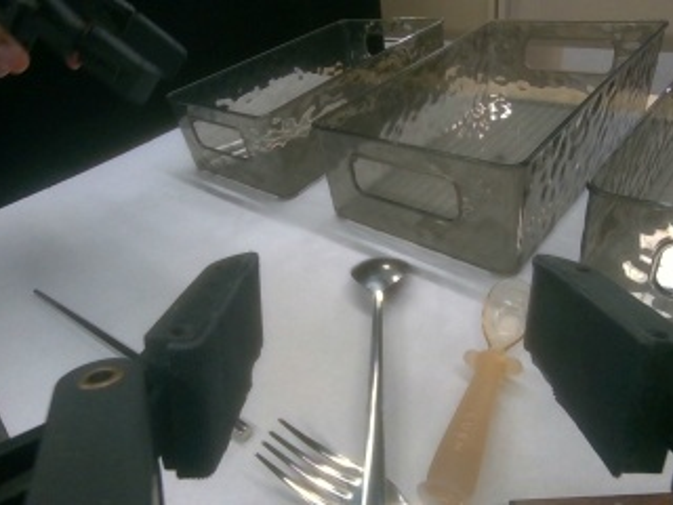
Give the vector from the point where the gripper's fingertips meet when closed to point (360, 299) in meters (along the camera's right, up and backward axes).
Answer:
(0.002, -0.023, -0.171)

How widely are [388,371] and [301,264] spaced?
113 mm

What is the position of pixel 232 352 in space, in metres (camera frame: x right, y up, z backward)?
(-0.018, -0.018, -0.082)

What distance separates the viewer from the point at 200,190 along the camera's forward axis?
44.0 centimetres

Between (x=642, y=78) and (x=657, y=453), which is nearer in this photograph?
(x=657, y=453)

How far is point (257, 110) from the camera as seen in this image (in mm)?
521

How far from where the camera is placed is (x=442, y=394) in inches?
8.69

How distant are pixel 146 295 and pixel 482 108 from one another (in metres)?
0.362

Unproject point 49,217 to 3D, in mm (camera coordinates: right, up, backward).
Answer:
(-279, 34, -452)

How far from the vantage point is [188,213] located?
410 mm

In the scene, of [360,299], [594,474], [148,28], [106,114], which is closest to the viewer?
[594,474]

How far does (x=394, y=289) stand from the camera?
28.6cm

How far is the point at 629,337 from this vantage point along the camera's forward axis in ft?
0.222

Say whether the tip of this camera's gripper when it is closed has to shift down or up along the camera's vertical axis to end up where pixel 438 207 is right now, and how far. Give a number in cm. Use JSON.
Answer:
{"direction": "up", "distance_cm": 4.0}

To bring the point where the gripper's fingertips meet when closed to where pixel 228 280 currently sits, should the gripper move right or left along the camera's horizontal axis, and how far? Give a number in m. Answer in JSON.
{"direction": "left", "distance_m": 0.033}

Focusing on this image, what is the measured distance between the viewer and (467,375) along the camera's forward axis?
0.227m

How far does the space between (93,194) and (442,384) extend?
1.355 ft

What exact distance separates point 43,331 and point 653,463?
0.353 m

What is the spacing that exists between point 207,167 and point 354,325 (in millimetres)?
274

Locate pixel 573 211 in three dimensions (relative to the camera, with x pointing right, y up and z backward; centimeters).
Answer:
(16.3, 2.8, -30.9)

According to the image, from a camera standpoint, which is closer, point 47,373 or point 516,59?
point 47,373

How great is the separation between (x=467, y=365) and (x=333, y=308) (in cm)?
8.9

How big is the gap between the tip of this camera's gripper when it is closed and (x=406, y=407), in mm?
129

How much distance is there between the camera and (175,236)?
382 mm

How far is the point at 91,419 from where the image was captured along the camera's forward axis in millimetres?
58

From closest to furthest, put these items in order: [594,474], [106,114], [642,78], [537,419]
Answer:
[594,474], [537,419], [642,78], [106,114]

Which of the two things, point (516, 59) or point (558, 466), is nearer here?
point (558, 466)
